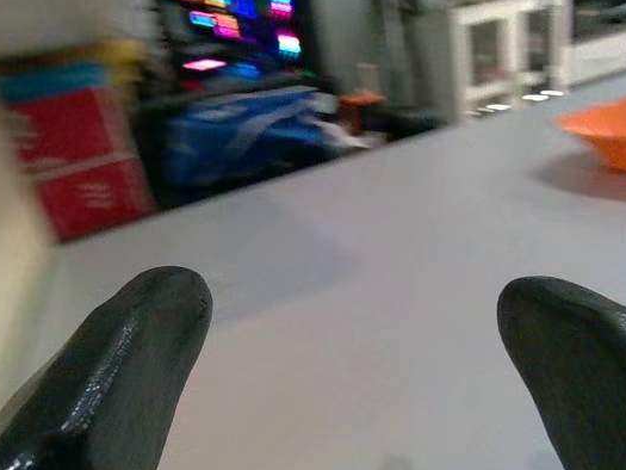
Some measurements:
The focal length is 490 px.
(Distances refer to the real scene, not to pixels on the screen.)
The vector from pixel column 367, row 113 to pixel column 123, row 181 has a length of 46.8 cm.
Pixel column 123, row 181 sits 81.1 cm from the camera.
For pixel column 18, row 297 versus pixel column 112, row 30, closer to the camera is pixel column 18, row 297.
Between pixel column 155, row 441 and pixel column 66, row 109, the lens is nearest to pixel column 155, row 441.
Comparing pixel column 367, row 113 with pixel column 290, row 190, the nearer to the camera is pixel column 290, row 190.
